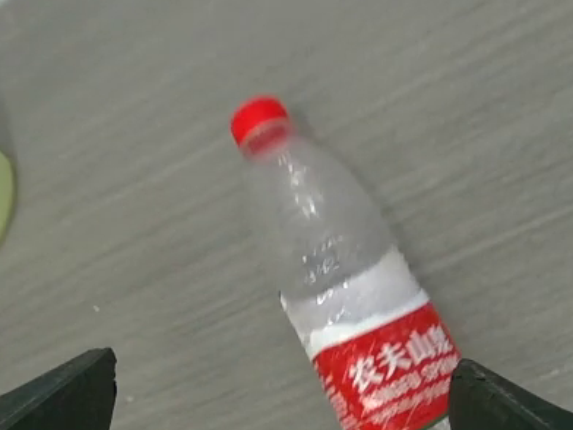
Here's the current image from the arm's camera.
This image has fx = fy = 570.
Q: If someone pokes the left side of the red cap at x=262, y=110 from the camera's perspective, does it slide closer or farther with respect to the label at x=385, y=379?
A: Closer
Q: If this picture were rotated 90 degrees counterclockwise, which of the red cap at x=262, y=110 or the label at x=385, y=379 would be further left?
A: The red cap
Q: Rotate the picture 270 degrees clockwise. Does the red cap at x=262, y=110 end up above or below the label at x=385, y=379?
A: Below
